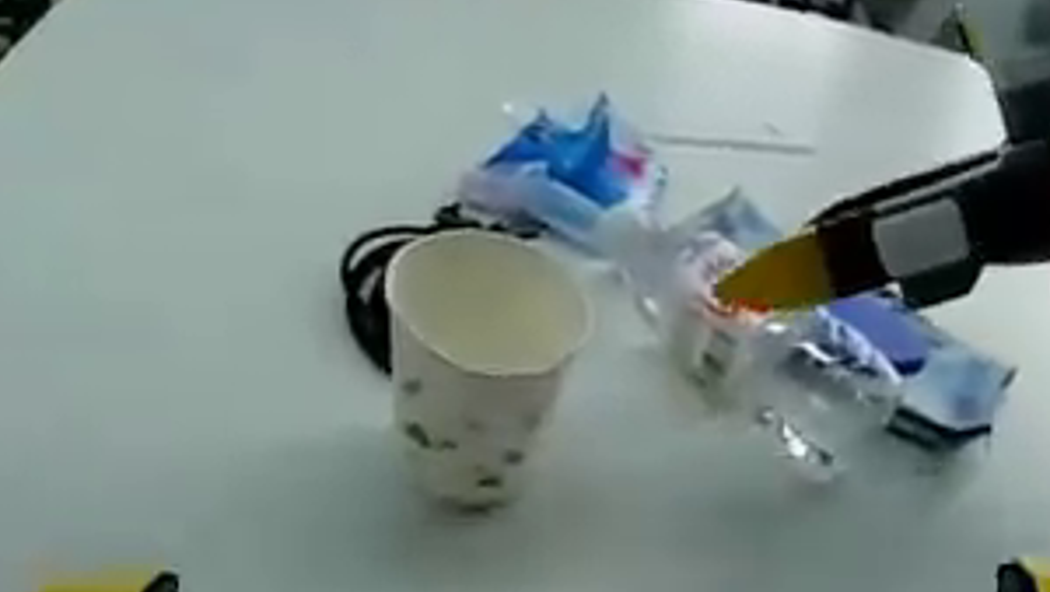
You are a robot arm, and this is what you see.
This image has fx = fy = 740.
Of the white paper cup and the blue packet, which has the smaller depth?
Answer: Between the white paper cup and the blue packet, the one that comes first in depth is the white paper cup.
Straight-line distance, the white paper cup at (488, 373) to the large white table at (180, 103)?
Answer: Measured in 3D, the distance from the white paper cup to the large white table is 403mm.
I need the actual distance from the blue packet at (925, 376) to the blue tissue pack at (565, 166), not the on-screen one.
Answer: Going straight from the blue packet to the blue tissue pack covers 244mm.
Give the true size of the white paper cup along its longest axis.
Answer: Tip to tip, the white paper cup measures about 99mm.
